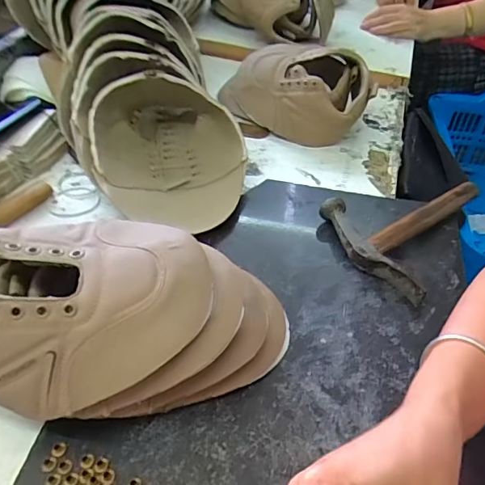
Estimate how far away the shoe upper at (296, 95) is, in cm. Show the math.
Edge pixels: (217, 95), (372, 95)
True size ≈ 22.6 cm
Apparent size = 372 - 217 = 155 px
Focal length ≈ 470 px
Distance = focal length × true size / apparent size = 470 × 22.6 / 155 = 68.5 cm
